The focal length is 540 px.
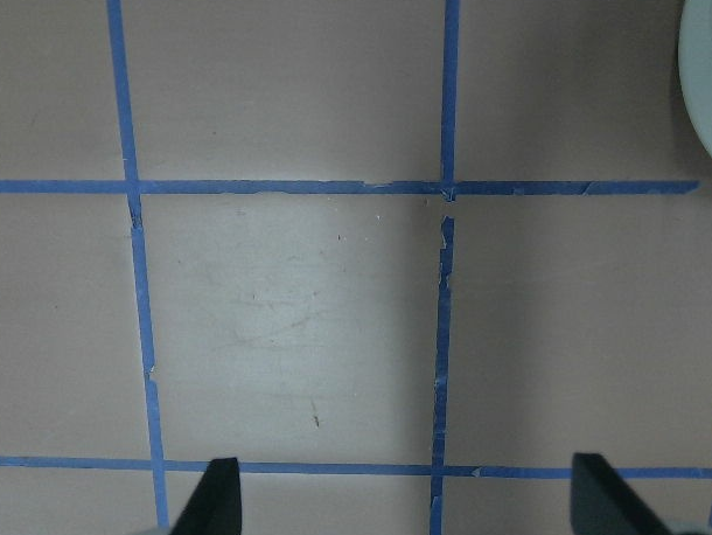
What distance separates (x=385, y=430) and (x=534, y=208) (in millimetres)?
215

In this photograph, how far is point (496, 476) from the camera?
1.496 ft

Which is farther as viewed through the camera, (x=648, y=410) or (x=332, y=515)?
(x=332, y=515)

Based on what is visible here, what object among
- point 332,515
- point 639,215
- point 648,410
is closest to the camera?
point 639,215

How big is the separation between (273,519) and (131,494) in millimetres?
127

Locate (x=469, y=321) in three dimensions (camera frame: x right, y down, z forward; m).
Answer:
(0.090, 0.043, 0.425)

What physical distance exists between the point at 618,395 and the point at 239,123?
1.198 feet

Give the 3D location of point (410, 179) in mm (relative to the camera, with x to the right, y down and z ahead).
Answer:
(40, -65, 401)

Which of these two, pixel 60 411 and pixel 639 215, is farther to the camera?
pixel 60 411

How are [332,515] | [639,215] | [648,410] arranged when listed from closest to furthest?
[639,215], [648,410], [332,515]

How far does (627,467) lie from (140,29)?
0.51m

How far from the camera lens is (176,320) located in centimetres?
43.3

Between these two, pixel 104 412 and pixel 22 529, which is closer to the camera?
pixel 104 412

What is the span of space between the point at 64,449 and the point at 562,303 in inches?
17.04

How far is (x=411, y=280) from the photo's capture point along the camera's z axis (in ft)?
1.37

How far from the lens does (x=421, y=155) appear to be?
0.40 metres

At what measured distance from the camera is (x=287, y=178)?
40.4 cm

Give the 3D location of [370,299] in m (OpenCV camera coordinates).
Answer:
(0.011, 0.025, 0.423)

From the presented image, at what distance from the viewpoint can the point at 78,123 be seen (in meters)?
0.40

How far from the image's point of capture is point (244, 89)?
0.39m

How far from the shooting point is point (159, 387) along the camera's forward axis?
44.8cm

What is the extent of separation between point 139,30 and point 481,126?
25.3 centimetres

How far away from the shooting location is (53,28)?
38.5cm
